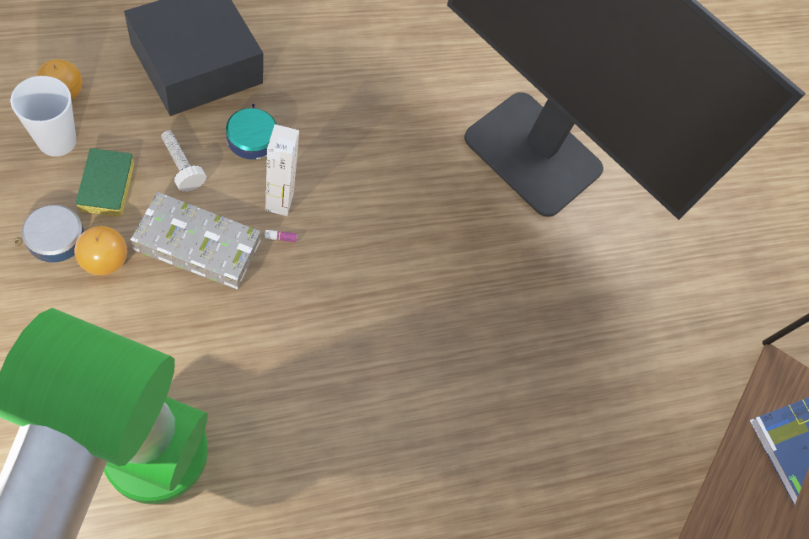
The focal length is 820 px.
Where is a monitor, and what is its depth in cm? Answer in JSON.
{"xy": [623, 96], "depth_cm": 122.4}
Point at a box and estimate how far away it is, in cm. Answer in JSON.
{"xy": [281, 169], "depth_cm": 121.8}
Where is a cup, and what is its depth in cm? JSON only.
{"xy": [45, 106], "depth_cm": 129.8}
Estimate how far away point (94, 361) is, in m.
0.708
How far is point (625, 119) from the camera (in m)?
1.248
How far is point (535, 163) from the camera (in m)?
1.457
